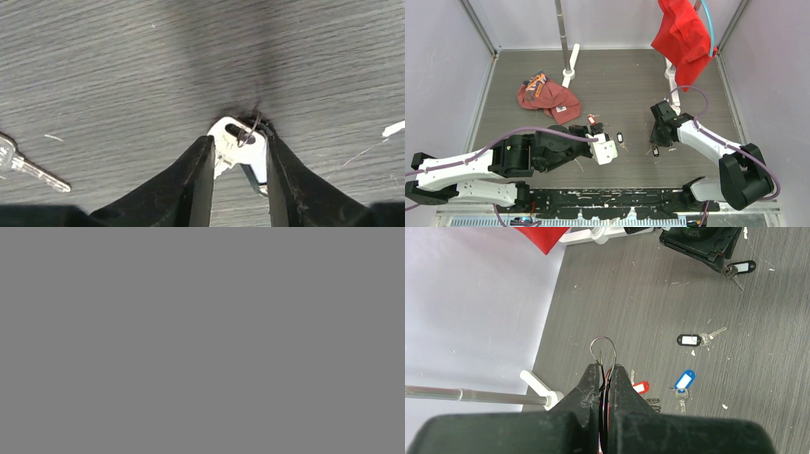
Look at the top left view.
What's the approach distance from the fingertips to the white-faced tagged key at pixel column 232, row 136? 1.3 cm.
